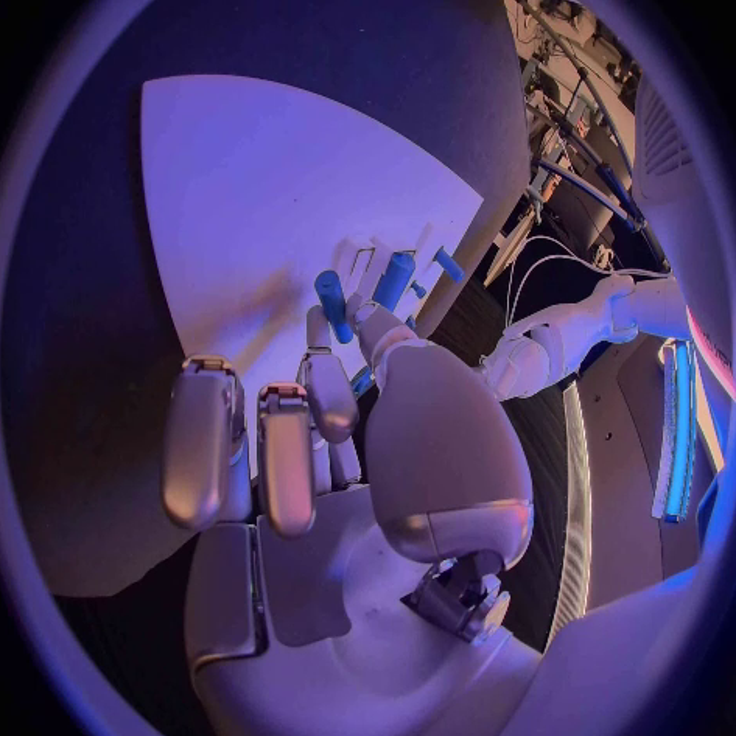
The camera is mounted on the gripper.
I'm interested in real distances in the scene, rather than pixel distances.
Kindly provide the distance between the spot at 529,405 and the spot at 262,193.
~91.7 inches.
The spot at 262,193 nearer to the lens than the spot at 427,196? (yes/no)
Yes.
Tell me the distance from the viewpoint to the spot at 529,405.
~66.5 inches.
Is the camera closer to the spot at 260,361 than to the spot at 193,271? (yes/no)
No.
What's the depth of the spot at 413,304 in this frame?
~13.1 inches.
